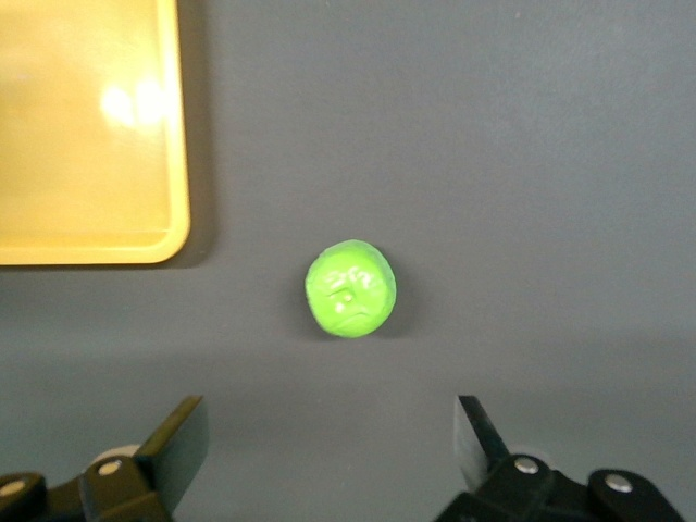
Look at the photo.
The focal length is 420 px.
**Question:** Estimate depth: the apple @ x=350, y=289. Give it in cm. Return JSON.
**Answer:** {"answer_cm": 30.9}

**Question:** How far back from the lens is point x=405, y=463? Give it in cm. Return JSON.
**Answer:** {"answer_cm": 39.3}

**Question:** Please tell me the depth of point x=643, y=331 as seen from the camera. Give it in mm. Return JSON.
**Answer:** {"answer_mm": 367}

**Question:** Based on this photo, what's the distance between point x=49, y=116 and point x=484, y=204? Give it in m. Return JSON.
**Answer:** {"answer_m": 0.384}

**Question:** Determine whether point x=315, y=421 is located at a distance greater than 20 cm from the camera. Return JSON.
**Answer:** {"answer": true}

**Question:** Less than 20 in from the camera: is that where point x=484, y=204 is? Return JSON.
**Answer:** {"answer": true}

